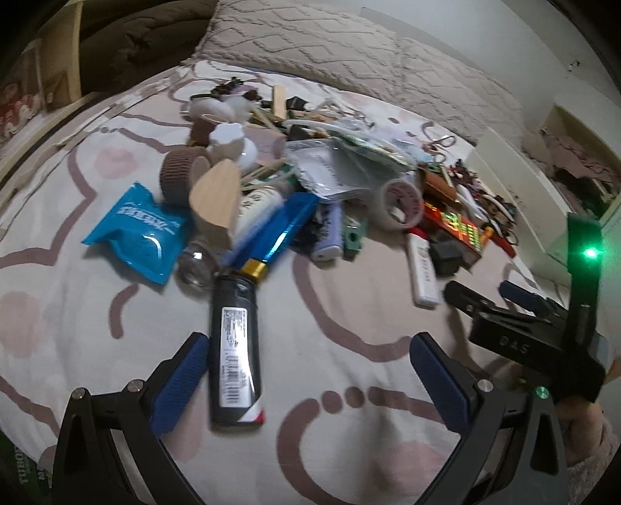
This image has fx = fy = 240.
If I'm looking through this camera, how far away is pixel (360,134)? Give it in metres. about 0.187 metres
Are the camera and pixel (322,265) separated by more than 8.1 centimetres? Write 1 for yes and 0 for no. 1
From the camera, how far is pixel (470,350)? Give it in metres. about 0.152 metres
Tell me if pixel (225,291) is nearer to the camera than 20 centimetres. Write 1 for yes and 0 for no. 1
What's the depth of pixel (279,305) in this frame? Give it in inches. about 5.5 inches
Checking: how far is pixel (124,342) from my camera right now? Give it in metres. about 0.092 metres
